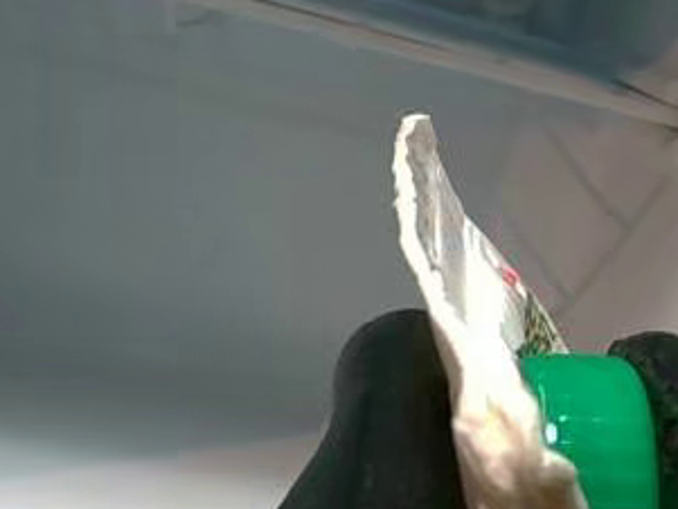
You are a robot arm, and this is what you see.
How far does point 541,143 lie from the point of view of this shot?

38.4 cm.

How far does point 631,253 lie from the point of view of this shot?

36.1 cm.

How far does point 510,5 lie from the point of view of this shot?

50.6 cm.

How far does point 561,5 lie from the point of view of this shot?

50.0 cm.

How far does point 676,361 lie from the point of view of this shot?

7.4 cm.

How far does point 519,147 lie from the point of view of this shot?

38.8 cm.

